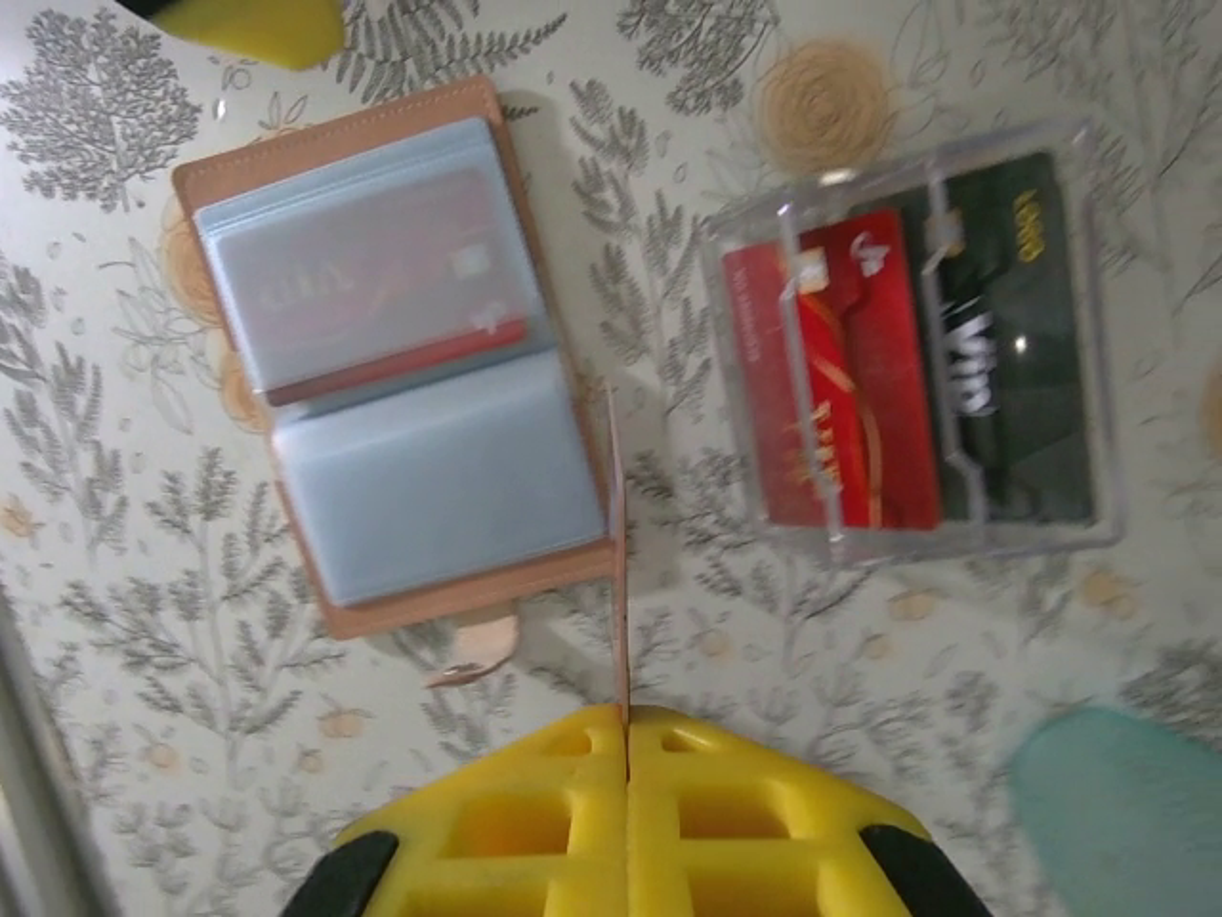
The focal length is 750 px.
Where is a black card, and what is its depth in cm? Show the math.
Pixel: (1012, 363)
Edges: (983, 170), (1017, 520)
Span in the image = √((1017 − 983)² + (520 − 170)²) = 352 px
Actual span ≈ 8.9 cm
Depth = focal length × actual span / span in the image = 750 × 8.9 / 352 = 19.0 cm
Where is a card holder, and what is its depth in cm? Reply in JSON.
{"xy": [401, 363], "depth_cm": 23.1}
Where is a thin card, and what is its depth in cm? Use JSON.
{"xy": [617, 556], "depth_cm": 24.3}
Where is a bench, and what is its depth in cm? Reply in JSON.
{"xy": [113, 631], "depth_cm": 26.0}
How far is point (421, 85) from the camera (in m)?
0.23
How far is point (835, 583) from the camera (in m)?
0.25
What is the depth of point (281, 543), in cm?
25.3
